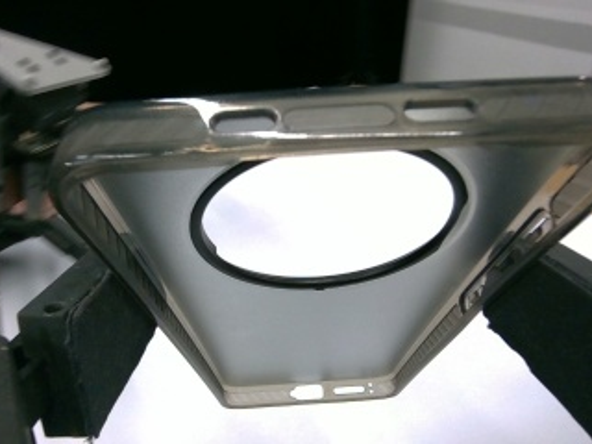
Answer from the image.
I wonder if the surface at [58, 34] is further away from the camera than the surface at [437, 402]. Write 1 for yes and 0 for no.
1
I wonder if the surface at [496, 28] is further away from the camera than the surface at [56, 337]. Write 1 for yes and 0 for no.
1
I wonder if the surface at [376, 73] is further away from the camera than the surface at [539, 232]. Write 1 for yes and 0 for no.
1
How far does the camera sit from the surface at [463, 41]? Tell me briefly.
1594 mm or so.
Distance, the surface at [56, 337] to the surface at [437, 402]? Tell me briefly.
Roughly 259 mm in a straight line.
